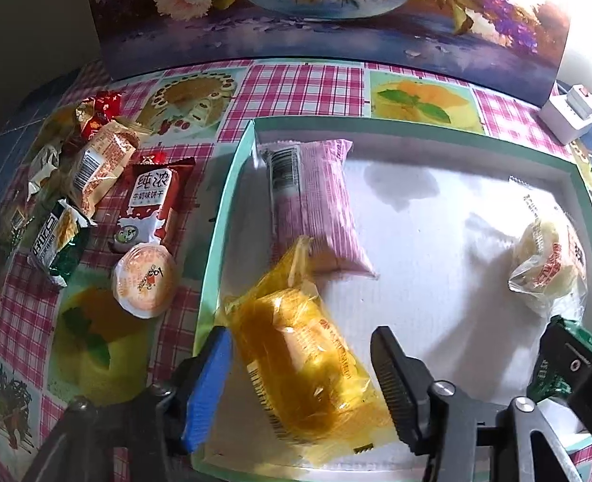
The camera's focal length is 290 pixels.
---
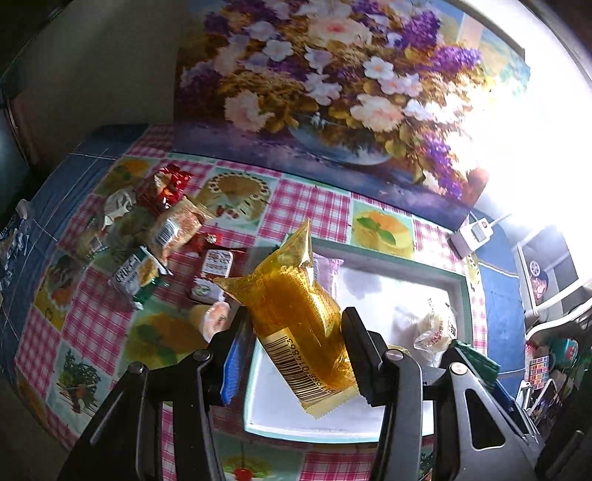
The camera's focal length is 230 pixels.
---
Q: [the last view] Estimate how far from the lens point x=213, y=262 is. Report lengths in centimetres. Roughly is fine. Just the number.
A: 25
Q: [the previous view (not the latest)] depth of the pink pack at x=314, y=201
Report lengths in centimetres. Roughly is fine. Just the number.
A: 16
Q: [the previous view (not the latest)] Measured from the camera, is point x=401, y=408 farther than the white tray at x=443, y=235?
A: no
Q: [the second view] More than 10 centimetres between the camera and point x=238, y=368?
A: no
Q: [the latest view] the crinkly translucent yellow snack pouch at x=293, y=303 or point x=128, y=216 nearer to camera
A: crinkly translucent yellow snack pouch at x=293, y=303
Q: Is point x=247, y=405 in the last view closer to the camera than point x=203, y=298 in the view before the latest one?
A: no
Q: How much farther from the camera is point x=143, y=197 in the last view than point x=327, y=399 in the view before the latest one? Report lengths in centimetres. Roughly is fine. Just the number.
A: 20
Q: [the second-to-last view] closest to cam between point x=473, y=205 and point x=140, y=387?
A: point x=140, y=387
